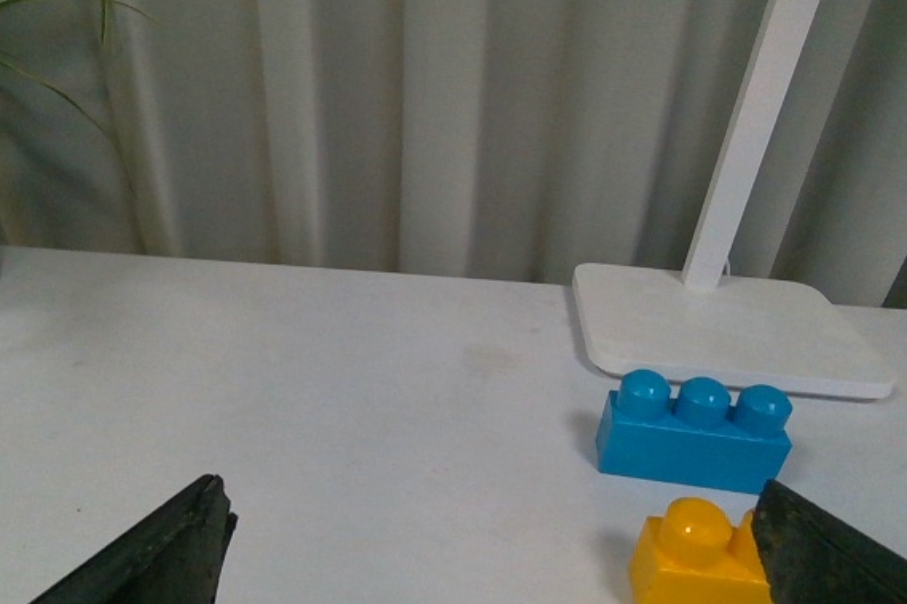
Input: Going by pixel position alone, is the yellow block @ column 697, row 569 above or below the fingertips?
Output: below
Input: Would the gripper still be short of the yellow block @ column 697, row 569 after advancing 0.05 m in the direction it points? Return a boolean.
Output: true
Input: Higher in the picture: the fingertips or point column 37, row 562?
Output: the fingertips
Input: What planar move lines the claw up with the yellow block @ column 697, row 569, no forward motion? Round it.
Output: 0.10 m right and 0.13 m down
